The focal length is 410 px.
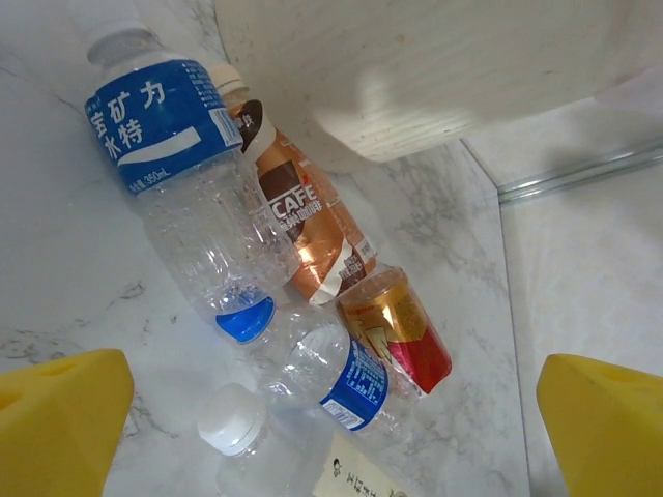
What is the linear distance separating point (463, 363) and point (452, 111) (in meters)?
0.347

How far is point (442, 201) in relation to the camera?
57.1 cm

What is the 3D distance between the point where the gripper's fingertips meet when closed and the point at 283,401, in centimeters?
16.4

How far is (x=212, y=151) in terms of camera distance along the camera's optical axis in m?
0.190

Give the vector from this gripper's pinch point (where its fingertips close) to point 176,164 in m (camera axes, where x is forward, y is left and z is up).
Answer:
(0.086, 0.070, 0.067)

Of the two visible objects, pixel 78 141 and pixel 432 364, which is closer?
pixel 78 141

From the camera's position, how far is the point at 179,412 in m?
0.212

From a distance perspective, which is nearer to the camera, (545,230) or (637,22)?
(637,22)

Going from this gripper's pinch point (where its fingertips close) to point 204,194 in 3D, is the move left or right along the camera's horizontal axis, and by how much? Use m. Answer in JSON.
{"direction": "left", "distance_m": 0.059}

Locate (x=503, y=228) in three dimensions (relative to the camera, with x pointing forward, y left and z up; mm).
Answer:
(811, -349, 37)

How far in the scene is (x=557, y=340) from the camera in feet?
2.274

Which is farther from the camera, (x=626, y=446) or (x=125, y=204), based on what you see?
(x=125, y=204)

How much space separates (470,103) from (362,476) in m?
0.235

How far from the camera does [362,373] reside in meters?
0.248

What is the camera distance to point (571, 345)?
26.68 inches

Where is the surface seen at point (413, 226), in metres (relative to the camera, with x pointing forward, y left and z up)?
(0.481, -0.099, 0.024)

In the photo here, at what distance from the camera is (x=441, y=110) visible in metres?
0.269

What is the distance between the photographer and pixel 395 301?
0.303m

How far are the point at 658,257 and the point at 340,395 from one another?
0.666 metres

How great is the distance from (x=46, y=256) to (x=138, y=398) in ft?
0.261

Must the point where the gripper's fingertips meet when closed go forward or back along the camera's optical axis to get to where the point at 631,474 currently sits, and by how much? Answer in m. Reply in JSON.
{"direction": "back", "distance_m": 0.026}

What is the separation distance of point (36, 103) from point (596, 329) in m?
0.775

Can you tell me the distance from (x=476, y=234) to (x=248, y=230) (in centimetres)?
53.0

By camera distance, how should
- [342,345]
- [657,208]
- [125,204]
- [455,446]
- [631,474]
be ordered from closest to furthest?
[631,474] < [125,204] < [342,345] < [455,446] < [657,208]

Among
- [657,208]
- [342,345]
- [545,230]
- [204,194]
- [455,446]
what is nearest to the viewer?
[204,194]

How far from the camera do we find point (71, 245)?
0.623ft

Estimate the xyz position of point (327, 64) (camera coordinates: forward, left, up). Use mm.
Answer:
(260, 1, 117)
